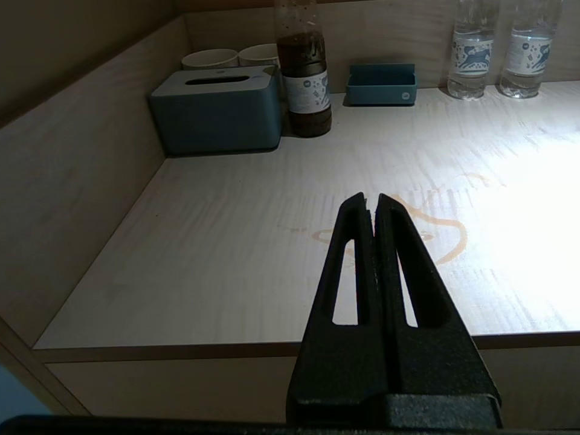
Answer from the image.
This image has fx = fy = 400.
For a two-finger grasp, how wide is the blue-grey tissue box at pixel (215, 107)?
[1] 6.6 inches [2] 13.8 inches [3] 3.2 inches
=> 1
the depth at the blue-grey tissue box at pixel (215, 107)?
[1] 3.4 inches [2] 20.3 inches [3] 6.2 inches [4] 11.2 inches
=> 2
